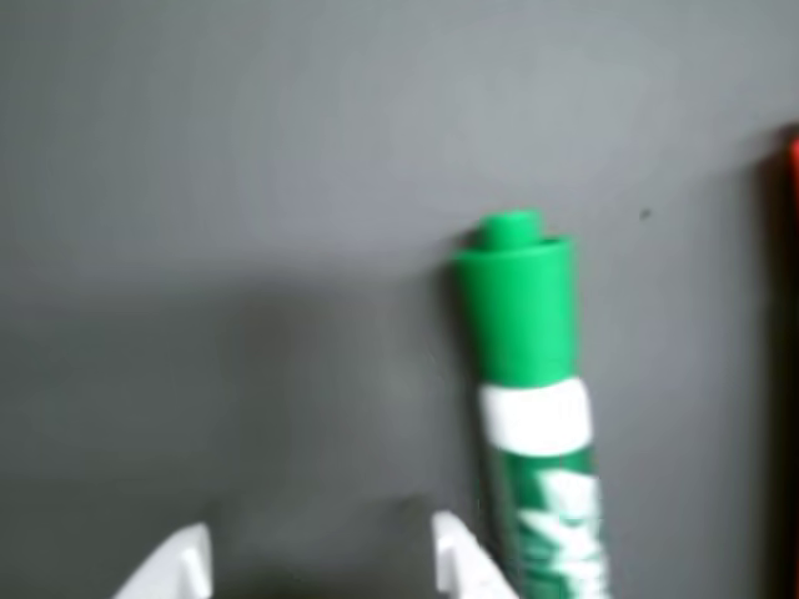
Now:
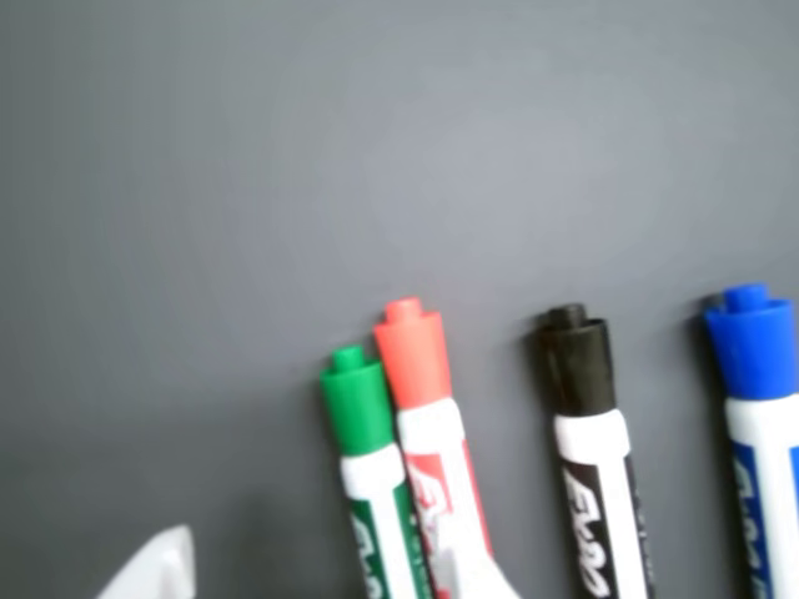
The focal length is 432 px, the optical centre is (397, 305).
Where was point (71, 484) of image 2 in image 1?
[226, 375]
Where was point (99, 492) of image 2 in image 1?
[269, 387]
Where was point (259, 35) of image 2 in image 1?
out of view
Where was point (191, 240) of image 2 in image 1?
out of view
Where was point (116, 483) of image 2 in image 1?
[298, 376]
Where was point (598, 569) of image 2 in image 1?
out of view
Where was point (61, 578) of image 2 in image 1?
[198, 507]
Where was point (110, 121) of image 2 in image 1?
out of view
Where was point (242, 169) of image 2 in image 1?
out of view
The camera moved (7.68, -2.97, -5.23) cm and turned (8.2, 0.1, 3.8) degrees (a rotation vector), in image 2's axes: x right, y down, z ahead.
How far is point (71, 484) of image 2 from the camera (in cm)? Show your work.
Match in image 1: (226, 375)
Lens distortion: small
Corrected for the turn = (226, 375) rotated by (-8.2, -0.1, -3.8) degrees = (226, 452)
Shift in x = 226 - 71 = 155 px
Pixels from centre = 226 - 397 = -171 px
Depth = (focal length * move right - pixels from centre * move ahead) / shift = (432 * 7.68 - (-171) * (-5.23)) / 155 = (3317.76 - 894.33) / 155 = 2423.43 / 155 = 15.6 cm
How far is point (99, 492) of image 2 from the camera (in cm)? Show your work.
Match in image 1: (269, 387)
Lens distortion: small
Corrected for the turn = (269, 387) rotated by (-8.2, -0.1, -3.8) degrees = (271, 462)
Shift in x = 271 - 99 = 172 px
Pixels from centre = 271 - 397 = -126 px
Depth = (focal length * move right - pixels from centre * move ahead) / shift = (432 * 7.68 - (-126) * (-5.23)) / 172 = (3317.76 - 658.98) / 172 = 2658.78 / 172 = 15.5 cm
